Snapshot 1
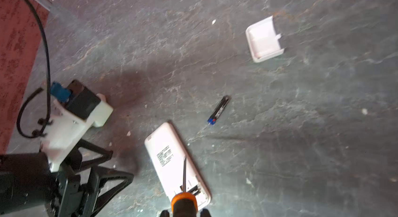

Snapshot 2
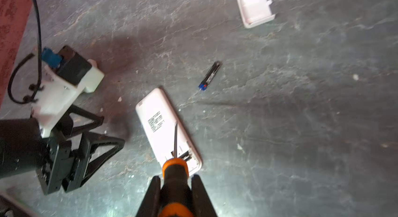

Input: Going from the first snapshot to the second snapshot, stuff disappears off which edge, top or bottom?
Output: top
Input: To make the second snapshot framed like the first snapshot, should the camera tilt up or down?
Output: up
